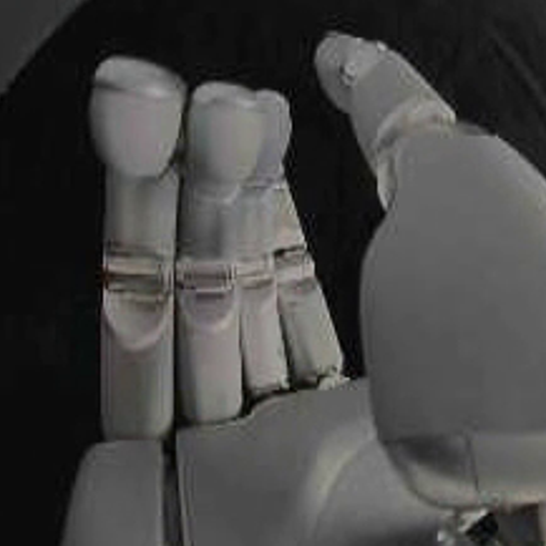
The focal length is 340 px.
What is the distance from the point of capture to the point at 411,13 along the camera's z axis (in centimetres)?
65.1

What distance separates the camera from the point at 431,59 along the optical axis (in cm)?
65.7

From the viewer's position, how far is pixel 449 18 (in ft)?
2.21

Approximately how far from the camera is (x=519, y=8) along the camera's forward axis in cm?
73.6

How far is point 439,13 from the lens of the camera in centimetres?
66.7
